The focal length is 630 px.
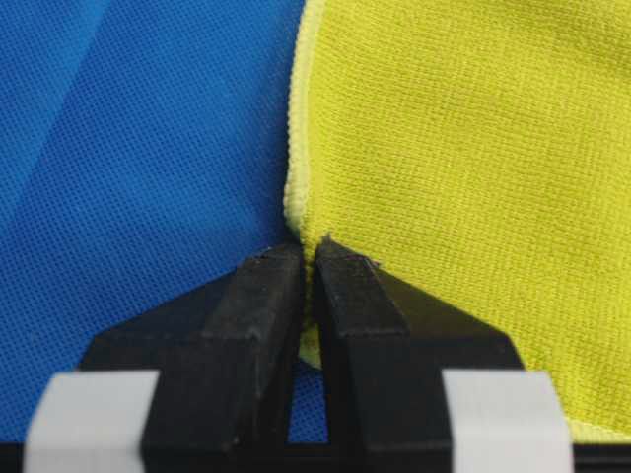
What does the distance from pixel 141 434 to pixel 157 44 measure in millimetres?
121

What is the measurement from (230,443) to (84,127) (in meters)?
0.120

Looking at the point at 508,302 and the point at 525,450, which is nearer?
the point at 525,450

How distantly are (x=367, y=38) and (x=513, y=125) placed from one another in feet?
0.152

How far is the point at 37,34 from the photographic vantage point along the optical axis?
158 mm

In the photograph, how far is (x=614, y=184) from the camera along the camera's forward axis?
0.167 m

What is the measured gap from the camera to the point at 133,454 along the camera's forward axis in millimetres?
67

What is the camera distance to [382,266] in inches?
6.51

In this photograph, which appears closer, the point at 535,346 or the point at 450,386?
the point at 450,386

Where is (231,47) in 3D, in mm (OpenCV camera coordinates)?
(-19, -49, 166)

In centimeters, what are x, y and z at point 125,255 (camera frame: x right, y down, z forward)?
(-4.7, 0.6, 16.4)

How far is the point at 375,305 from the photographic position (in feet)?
0.349

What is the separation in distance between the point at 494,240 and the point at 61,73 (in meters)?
0.121

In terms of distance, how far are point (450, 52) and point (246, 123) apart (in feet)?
0.193

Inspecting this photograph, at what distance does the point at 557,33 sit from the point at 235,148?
0.093m

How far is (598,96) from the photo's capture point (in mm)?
171

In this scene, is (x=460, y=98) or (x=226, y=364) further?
(x=460, y=98)

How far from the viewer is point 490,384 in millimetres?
74

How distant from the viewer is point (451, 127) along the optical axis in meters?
0.170

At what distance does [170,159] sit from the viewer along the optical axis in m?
0.166

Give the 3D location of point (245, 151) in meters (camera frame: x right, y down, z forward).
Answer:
(-0.016, -0.022, 0.169)
